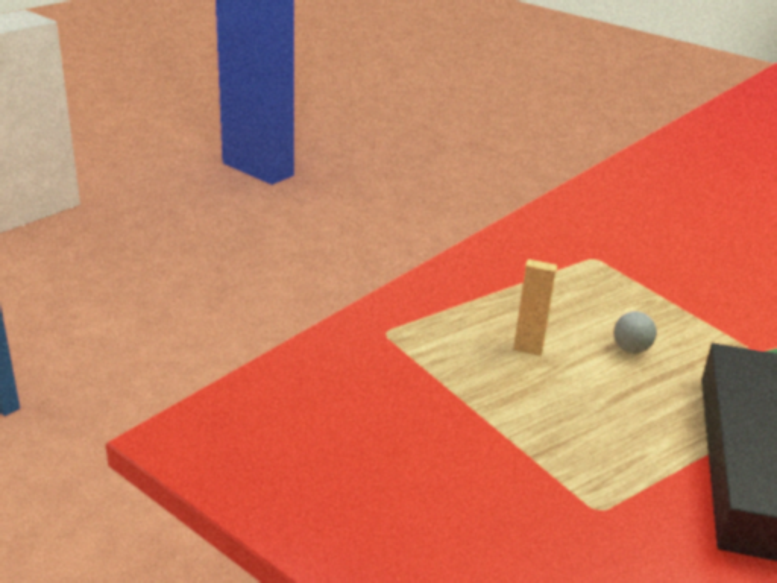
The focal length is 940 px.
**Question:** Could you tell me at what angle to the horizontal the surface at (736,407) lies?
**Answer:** 0 deg.

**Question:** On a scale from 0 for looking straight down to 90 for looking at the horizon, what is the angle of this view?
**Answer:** 59 deg.

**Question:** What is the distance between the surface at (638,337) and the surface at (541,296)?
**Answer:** 11.0 cm.

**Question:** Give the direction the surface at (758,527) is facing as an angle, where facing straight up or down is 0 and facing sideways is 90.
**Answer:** 90 deg.

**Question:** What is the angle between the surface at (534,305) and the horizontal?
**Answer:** 90 deg.

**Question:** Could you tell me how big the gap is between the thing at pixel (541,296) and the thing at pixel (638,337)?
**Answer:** 7.1 cm.

